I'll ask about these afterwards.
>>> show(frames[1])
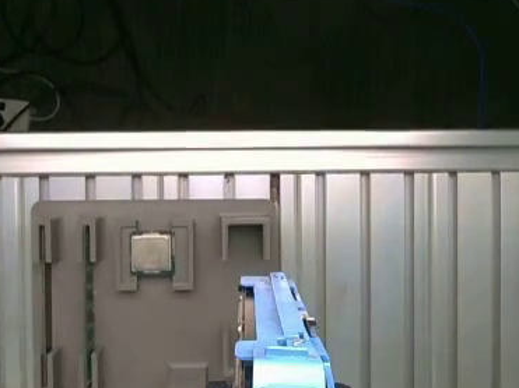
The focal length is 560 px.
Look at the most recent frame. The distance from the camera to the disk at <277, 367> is 5.3 inches.
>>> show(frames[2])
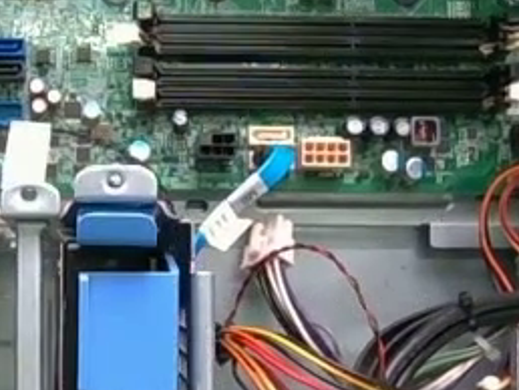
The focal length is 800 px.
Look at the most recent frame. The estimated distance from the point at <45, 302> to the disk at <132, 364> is 0.9 inches.
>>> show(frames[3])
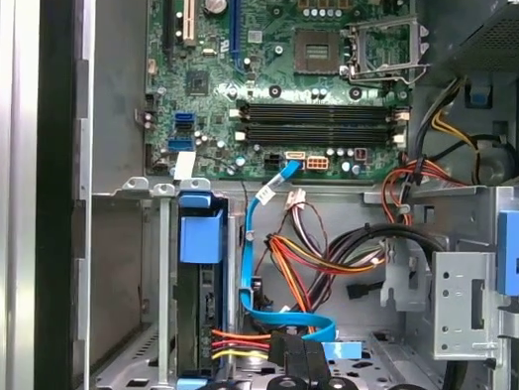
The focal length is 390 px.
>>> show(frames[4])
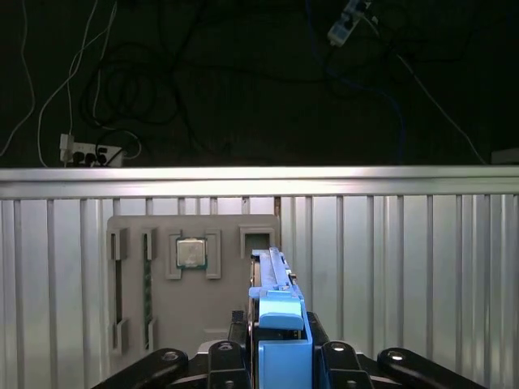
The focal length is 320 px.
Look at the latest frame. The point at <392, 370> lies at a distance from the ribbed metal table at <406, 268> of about 13.6 inches.
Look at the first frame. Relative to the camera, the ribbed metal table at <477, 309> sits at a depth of 19.6 inches.
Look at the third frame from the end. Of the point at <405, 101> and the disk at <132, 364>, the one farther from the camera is the point at <405, 101>.
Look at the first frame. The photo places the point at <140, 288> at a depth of 18.4 inches.
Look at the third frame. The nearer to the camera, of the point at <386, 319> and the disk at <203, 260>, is the disk at <203, 260>.
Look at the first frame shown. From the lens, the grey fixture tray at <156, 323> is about 18.4 inches away.
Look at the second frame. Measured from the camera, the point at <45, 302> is 6.5 inches away.
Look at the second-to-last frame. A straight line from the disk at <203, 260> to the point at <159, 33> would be 9.7 inches long.
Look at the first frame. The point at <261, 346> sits 5.9 inches from the camera.
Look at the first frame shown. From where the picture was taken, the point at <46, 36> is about 50.2 inches away.
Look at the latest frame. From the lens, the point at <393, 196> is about 16.2 inches away.
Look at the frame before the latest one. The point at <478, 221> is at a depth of 9.0 inches.
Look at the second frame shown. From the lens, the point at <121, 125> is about 12.0 inches away.
